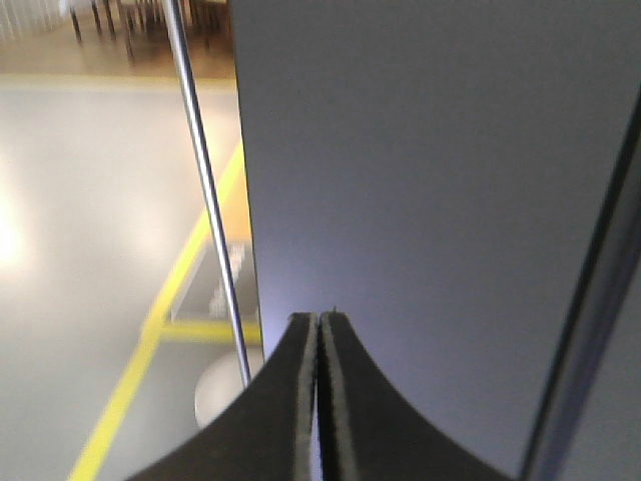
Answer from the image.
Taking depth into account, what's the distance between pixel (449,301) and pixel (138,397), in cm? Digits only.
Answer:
102.8
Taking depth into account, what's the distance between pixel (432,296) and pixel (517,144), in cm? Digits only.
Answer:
20.2
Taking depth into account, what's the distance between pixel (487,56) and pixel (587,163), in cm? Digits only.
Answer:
14.5
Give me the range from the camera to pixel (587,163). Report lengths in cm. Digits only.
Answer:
46.3
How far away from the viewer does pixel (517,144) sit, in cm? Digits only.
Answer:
46.2
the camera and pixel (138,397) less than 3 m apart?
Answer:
Yes.
